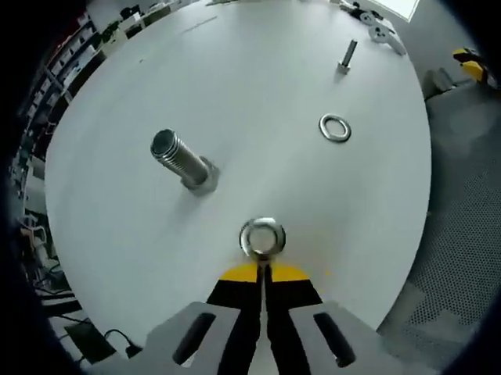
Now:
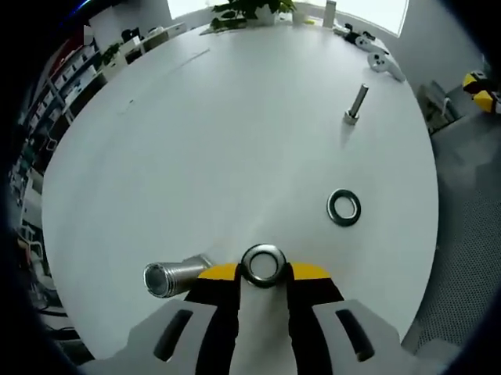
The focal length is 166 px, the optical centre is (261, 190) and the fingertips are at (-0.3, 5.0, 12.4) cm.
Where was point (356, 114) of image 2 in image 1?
[348, 64]
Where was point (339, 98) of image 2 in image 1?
[335, 55]
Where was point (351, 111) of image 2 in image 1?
[343, 61]
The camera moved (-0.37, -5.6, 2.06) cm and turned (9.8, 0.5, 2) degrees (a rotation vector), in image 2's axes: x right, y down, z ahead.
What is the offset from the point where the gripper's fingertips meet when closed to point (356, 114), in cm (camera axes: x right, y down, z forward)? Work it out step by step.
Same point in image 1: (348, 64)
Lens distortion: too large to triangulate
Depth ≈ 17.0 cm
Right of the camera ≈ 12.1 cm
Down from the camera ≈ -9.7 cm
Offset = (right, down, depth) − fingertips = (12.1, -9.7, 17.0) − (-0.3, 5.0, 12.4) = (12.4, -14.7, 4.6) cm
If I closed now, would that point be between the fingertips? no
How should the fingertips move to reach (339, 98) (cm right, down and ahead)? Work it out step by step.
Same point in image 1: (335, 55)
Lens distortion: too large to triangulate
Depth ≈ 20.6 cm
Right of the camera ≈ 12.0 cm
Down from the camera ≈ -14.1 cm
Offset = (right, down, depth) − fingertips = (12.0, -14.1, 20.6) − (-0.3, 5.0, 12.4) = (12.3, -19.1, 8.2) cm
If I closed now, would that point be between the fingertips? no
